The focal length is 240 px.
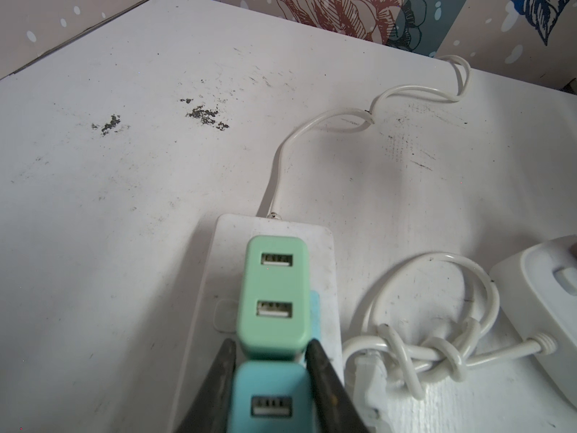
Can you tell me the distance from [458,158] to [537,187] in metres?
0.078

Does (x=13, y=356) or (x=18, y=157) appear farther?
(x=18, y=157)

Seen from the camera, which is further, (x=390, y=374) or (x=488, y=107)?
(x=488, y=107)

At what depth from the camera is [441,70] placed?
38.0 cm

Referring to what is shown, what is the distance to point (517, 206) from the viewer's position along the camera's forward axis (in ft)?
0.812

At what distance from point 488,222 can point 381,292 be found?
0.132 meters

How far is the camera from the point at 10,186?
17.4 cm

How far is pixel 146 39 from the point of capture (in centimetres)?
31.4

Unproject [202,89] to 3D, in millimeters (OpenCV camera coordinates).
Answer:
(-102, -139, 274)

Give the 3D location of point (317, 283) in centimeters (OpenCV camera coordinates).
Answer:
(1.6, 3.6, 14.2)

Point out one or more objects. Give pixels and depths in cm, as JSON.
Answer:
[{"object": "white power strip", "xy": [322, 240], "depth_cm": 15.9}, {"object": "green plug", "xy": [273, 296], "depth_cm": 8.8}, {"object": "teal plug", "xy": [270, 397], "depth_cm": 7.4}]

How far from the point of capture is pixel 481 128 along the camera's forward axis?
312mm

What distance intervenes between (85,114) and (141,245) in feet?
0.533

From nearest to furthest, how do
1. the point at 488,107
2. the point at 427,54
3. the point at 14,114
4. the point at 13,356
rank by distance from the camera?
the point at 13,356 → the point at 14,114 → the point at 488,107 → the point at 427,54

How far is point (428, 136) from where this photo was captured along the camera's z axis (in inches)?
11.33

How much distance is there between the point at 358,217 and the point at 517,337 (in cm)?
12.6

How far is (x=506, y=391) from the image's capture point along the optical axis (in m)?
0.159

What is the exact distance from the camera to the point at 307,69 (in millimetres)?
330
